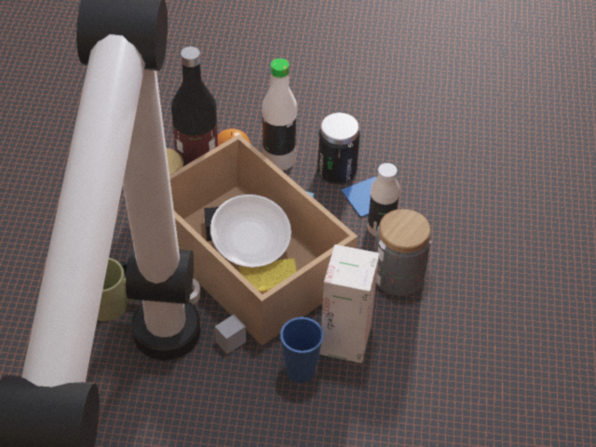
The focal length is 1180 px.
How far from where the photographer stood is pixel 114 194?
4.161 feet

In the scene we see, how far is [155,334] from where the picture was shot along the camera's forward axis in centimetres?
186.9

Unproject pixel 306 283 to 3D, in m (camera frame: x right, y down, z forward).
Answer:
(0.014, 0.095, 1.879)

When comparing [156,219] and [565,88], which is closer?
[156,219]

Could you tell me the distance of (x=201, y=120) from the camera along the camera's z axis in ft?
6.473

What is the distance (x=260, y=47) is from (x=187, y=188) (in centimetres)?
46.7

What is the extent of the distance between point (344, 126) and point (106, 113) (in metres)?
0.830

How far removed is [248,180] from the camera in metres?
2.087

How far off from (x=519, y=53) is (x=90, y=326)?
4.622ft

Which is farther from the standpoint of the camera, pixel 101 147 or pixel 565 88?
pixel 565 88

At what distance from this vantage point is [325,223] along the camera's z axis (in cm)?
194.3

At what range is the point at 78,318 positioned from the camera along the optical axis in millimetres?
1196

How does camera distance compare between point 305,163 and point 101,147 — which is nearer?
point 101,147

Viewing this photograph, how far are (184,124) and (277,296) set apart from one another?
1.148 feet

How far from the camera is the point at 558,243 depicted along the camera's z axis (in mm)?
2054

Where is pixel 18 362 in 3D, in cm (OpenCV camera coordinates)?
(-44.3, 22.0, 187.3)

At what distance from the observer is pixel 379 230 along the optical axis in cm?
190.3
